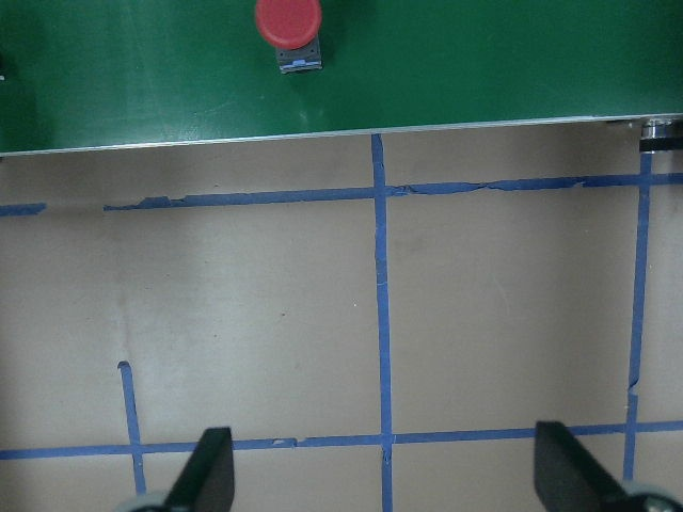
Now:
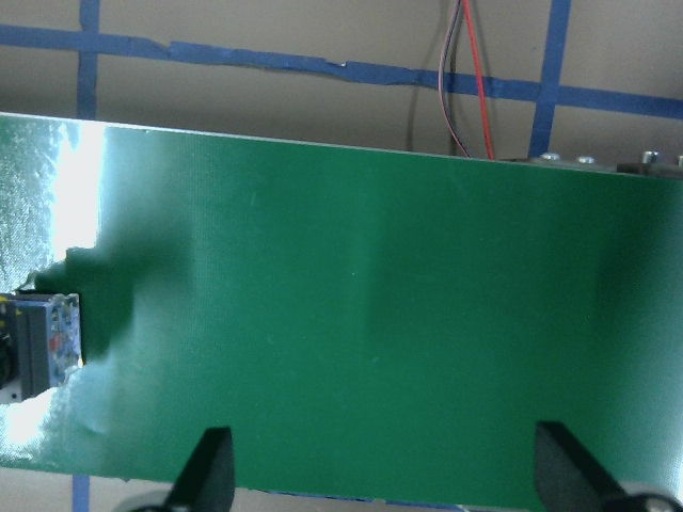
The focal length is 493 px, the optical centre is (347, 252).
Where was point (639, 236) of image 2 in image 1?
out of view
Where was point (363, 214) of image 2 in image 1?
out of view
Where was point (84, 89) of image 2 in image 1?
out of view
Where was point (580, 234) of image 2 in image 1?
out of view
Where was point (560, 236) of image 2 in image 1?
out of view
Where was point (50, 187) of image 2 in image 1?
out of view
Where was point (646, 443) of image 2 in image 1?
out of view
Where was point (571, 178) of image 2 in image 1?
out of view
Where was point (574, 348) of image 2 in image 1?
out of view
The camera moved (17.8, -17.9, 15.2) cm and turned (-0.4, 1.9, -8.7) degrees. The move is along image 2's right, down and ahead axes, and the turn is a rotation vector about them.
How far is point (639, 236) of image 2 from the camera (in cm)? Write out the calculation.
Same point in image 1: out of view, so can't triangulate
Estimated depth ≈ 19.6 cm
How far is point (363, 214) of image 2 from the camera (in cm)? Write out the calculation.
Same point in image 1: out of view, so can't triangulate
Estimated depth ≈ 19.4 cm
